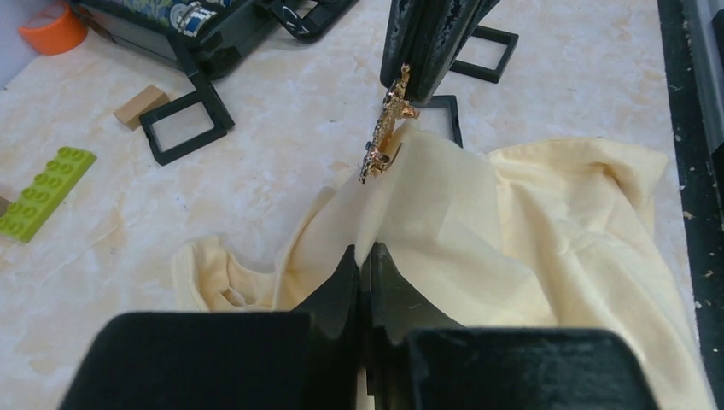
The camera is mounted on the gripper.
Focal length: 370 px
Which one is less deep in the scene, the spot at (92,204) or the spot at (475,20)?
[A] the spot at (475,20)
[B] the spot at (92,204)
[A]
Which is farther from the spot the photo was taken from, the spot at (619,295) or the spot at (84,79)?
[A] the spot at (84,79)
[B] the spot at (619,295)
[A]
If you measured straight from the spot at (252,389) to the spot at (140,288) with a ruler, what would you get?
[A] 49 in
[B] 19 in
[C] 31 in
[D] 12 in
[D]
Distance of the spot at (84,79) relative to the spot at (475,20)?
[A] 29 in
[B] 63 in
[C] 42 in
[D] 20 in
[D]
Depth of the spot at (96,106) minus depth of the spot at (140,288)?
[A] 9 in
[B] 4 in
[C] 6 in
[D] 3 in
[B]
